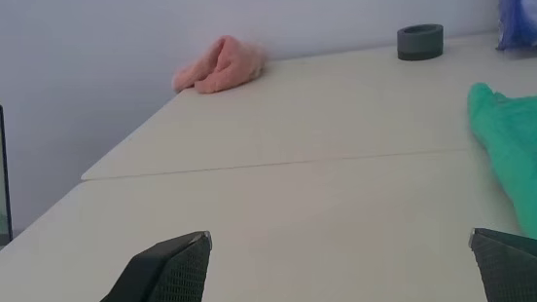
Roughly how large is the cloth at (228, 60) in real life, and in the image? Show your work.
True span ≈ 15.8 cm
Edge pixels: (173, 79), (261, 50)
Span in the image = sqrt((261 - 173)^2 + (79 - 50)^2) = 93 px
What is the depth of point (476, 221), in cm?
22.7
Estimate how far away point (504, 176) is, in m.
0.232
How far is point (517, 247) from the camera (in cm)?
8.1
